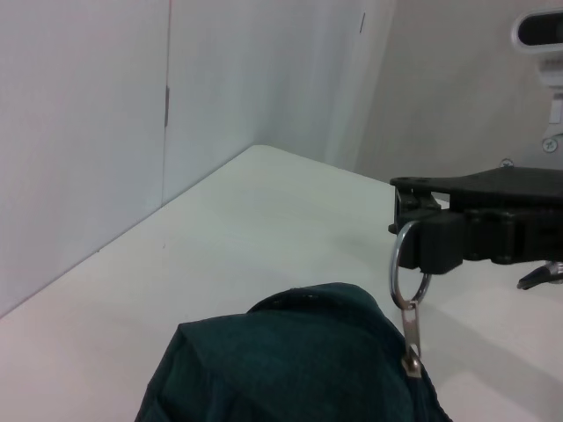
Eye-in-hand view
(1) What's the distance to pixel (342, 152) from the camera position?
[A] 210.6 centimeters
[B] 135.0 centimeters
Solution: [B] 135.0 centimeters
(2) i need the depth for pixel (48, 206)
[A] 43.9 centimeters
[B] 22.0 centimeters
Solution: [A] 43.9 centimeters
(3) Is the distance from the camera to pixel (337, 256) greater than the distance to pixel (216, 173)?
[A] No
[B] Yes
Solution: [A] No
